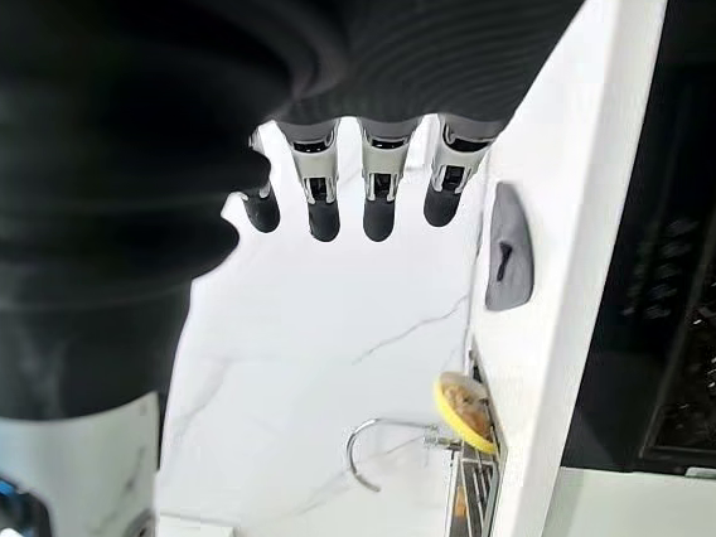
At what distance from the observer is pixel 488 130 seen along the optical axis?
4.10 inches

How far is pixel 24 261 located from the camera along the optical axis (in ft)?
0.135

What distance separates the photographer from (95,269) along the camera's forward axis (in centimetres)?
4.6

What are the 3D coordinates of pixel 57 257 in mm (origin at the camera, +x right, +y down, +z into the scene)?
(-33, -1, 42)

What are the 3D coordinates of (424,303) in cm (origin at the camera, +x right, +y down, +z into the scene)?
(17.4, 9.0, 102.9)

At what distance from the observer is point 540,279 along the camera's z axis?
1.597 ft

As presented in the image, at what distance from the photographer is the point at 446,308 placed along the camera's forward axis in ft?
3.356

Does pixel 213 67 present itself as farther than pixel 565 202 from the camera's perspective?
No

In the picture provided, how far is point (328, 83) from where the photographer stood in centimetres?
7.2

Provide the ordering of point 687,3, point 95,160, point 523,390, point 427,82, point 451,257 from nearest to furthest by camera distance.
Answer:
point 95,160 < point 427,82 < point 687,3 < point 523,390 < point 451,257

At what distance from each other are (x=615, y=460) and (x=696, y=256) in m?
0.278

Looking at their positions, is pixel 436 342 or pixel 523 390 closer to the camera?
pixel 523 390

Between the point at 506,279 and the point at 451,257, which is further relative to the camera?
the point at 451,257

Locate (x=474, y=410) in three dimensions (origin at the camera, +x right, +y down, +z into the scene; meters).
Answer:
(0.215, 0.261, 0.725)

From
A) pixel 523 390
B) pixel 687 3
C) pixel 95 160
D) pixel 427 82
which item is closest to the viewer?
pixel 95 160

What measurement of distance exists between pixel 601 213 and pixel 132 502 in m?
0.450

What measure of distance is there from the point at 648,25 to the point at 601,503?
1.877ft

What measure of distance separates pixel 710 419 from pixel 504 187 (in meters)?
0.425

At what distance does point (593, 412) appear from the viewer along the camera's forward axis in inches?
19.57

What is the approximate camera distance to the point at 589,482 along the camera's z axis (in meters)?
0.536

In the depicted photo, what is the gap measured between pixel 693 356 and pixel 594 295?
0.555ft

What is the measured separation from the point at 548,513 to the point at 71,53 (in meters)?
0.705

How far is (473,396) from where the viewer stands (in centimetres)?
75.2
